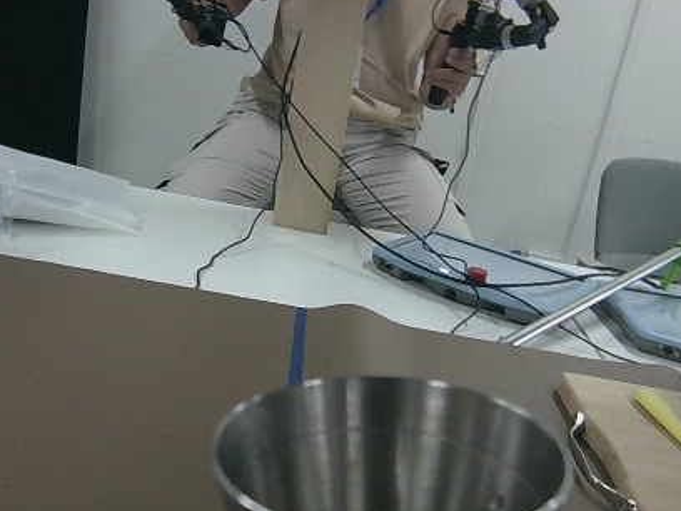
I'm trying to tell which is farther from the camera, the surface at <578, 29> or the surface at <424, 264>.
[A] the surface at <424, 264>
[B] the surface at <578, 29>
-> B
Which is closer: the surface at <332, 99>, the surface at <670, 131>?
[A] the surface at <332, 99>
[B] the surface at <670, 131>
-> A
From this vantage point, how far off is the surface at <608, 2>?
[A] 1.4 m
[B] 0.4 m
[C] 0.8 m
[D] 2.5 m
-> D
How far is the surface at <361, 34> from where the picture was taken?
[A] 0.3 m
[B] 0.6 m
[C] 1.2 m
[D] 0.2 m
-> C
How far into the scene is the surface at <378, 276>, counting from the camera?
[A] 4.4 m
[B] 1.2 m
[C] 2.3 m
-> B
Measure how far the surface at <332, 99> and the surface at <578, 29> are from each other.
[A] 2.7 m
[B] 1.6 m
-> B
